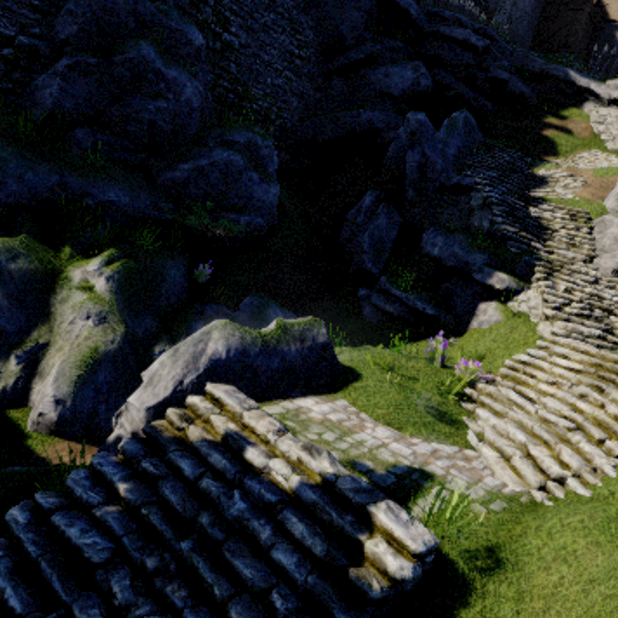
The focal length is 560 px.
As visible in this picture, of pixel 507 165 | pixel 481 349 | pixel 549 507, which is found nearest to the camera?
pixel 549 507

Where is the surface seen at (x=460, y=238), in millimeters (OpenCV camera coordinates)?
(4556, -2111, 15971)

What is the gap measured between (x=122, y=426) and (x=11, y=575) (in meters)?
2.39

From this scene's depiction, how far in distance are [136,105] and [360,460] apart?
12.4 meters

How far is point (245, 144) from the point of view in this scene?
1843cm

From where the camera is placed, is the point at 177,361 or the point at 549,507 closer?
the point at 549,507

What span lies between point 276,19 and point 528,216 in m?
13.5

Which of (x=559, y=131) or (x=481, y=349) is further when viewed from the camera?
(x=559, y=131)

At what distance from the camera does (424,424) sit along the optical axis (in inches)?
368

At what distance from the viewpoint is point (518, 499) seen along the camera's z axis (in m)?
7.65

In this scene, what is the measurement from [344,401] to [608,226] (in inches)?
453

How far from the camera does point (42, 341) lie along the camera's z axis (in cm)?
1168

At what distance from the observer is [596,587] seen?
5939 mm

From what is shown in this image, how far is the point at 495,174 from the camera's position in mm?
19798

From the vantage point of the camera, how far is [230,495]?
6.97 meters

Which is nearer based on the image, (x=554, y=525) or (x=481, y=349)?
(x=554, y=525)

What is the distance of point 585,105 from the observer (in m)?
26.6

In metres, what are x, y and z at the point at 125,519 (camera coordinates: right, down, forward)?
(-2.00, 2.33, 6.85)

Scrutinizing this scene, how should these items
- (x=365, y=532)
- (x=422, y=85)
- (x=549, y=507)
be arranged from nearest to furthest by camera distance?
1. (x=365, y=532)
2. (x=549, y=507)
3. (x=422, y=85)

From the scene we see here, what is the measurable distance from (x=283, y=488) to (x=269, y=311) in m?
8.80

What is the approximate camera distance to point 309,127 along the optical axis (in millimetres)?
24469

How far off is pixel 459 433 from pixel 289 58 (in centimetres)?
1915

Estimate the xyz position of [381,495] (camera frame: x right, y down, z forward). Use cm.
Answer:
(88, 215, 669)
